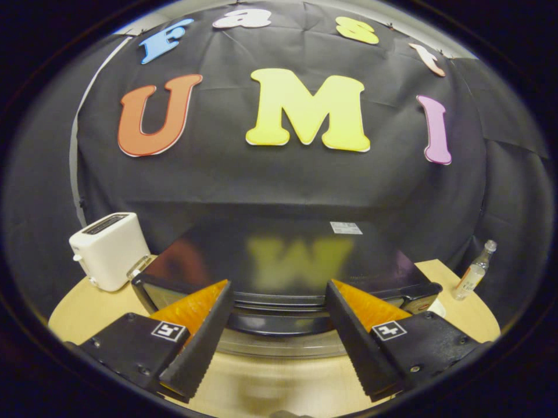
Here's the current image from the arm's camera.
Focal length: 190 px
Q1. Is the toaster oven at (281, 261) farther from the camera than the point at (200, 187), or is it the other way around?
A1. the point at (200, 187)

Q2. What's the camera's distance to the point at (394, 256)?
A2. approx. 206 mm

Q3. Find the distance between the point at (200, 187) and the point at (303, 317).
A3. approx. 450 mm

